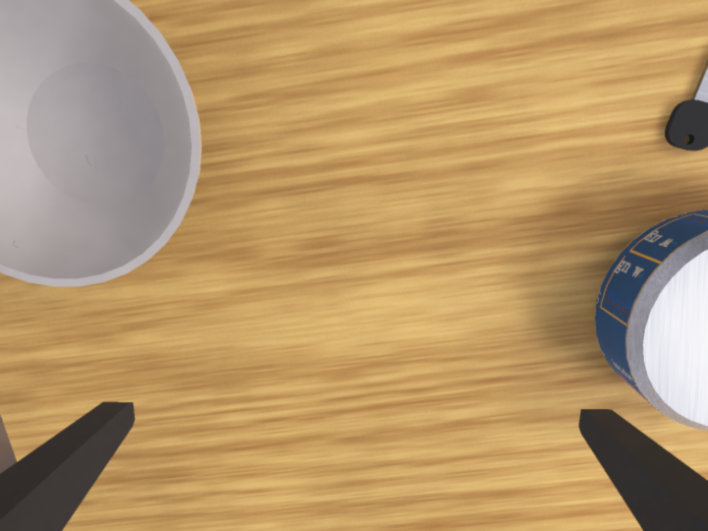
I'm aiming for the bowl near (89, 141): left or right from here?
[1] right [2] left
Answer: 2
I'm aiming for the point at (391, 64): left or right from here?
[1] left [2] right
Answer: 2
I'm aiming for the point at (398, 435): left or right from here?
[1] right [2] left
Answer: 1
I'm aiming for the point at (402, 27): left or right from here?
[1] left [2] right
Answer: 2
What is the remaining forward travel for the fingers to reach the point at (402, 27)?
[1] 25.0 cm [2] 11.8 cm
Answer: 2
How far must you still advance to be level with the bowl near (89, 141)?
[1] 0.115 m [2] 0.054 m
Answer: 1
